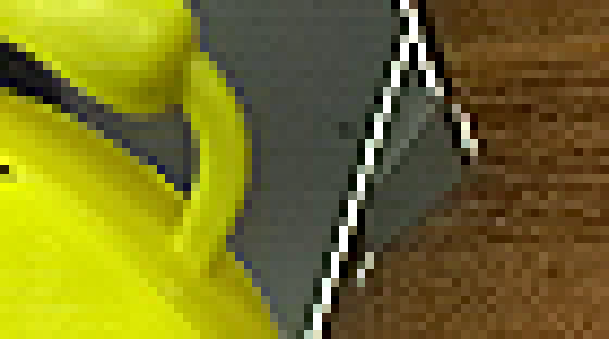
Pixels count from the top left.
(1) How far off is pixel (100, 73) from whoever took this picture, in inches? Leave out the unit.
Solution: 4.6
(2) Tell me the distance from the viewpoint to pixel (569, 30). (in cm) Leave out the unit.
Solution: 70.1
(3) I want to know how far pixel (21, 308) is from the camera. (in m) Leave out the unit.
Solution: 0.139
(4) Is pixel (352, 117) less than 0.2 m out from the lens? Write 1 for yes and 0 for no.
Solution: 0
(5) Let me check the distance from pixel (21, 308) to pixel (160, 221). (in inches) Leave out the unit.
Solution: 1.3
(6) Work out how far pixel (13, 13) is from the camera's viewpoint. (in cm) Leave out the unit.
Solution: 11.8
